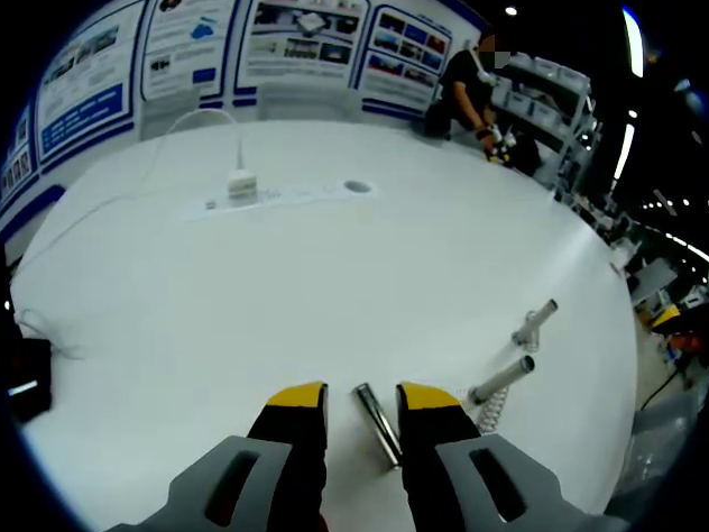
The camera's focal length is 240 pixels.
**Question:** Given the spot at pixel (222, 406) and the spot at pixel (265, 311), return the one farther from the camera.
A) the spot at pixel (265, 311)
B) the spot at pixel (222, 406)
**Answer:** A)

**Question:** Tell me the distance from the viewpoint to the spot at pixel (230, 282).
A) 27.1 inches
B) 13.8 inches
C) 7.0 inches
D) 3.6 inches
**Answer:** C)

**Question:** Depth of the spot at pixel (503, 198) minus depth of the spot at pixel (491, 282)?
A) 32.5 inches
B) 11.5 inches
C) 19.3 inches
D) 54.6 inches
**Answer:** B)

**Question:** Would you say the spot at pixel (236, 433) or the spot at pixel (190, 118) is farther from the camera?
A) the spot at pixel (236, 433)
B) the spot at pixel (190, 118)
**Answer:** B)

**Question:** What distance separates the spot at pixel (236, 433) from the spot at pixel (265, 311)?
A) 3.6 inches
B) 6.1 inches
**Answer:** A)

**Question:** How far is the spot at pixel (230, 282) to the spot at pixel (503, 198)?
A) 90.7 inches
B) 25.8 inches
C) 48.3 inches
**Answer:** B)

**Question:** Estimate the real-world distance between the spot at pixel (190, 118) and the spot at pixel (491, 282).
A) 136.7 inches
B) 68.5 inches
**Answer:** B)

